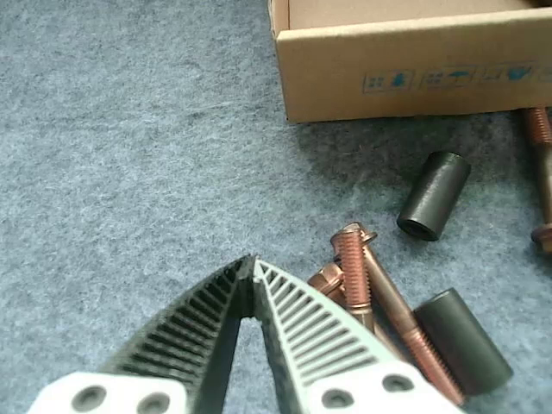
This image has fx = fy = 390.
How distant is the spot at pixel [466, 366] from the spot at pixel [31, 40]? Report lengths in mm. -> 287 mm
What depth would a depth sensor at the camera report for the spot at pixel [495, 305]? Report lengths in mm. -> 153 mm
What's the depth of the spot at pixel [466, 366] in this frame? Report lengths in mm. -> 136 mm
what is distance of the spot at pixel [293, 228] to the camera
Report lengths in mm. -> 174 mm
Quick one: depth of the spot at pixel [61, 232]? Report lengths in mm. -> 190 mm
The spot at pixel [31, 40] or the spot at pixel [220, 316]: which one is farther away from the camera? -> the spot at pixel [31, 40]
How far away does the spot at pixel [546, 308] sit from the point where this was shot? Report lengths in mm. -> 150 mm
